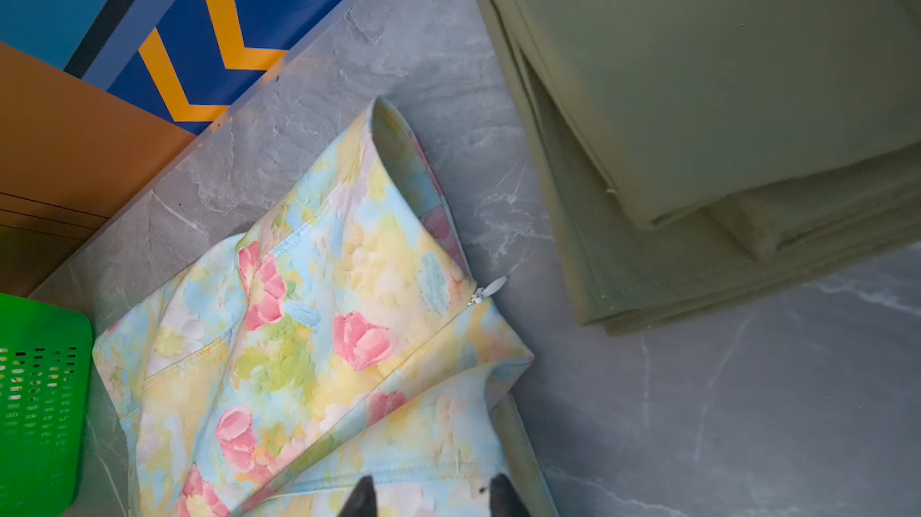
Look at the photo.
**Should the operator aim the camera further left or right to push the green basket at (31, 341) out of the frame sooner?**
right

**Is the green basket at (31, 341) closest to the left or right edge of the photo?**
left

